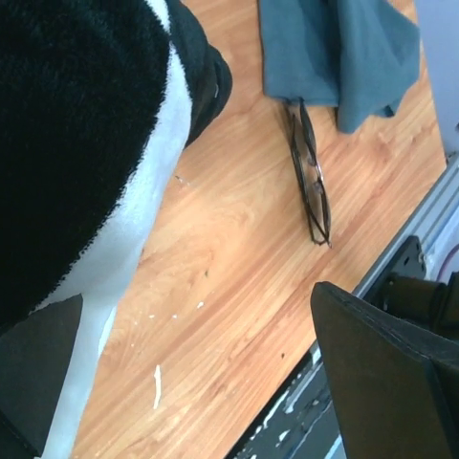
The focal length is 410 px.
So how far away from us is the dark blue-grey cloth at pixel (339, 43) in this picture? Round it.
39 cm.
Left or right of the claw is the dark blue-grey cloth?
Right.
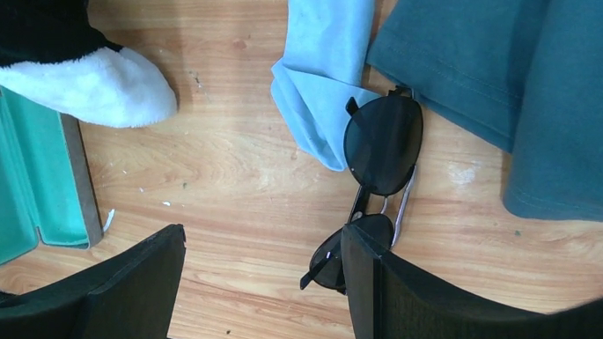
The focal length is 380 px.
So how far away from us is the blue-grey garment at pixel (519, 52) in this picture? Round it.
20 cm.
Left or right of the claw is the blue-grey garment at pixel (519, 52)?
Right.
